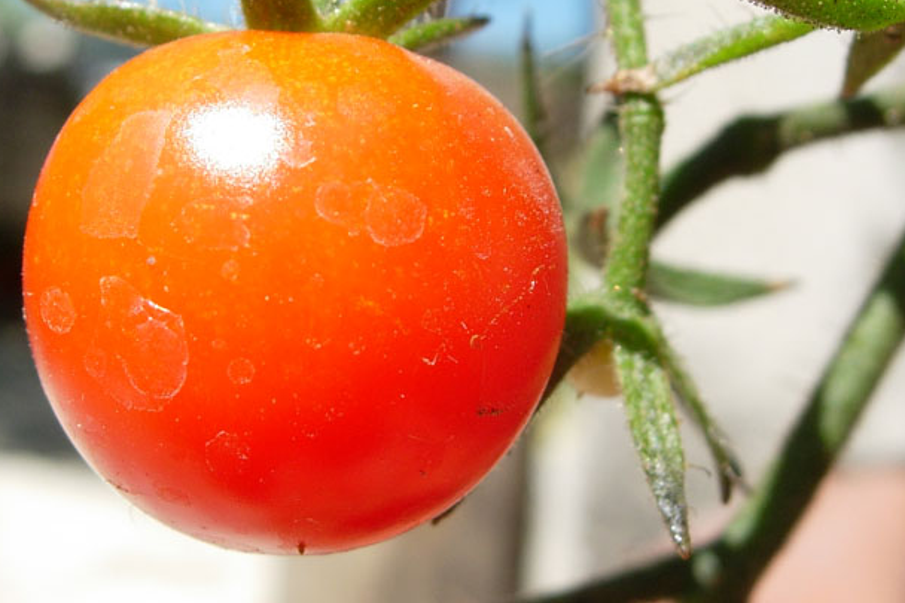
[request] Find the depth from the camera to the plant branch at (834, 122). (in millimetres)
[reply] 128 millimetres
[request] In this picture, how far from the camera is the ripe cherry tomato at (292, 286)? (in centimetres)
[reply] 9.4 centimetres
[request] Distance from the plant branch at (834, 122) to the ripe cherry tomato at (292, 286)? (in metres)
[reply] 0.048 metres
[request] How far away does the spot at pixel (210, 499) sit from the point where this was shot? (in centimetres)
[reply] 9.8 centimetres
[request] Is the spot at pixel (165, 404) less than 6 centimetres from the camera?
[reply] no
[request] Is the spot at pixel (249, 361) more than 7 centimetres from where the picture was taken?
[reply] yes
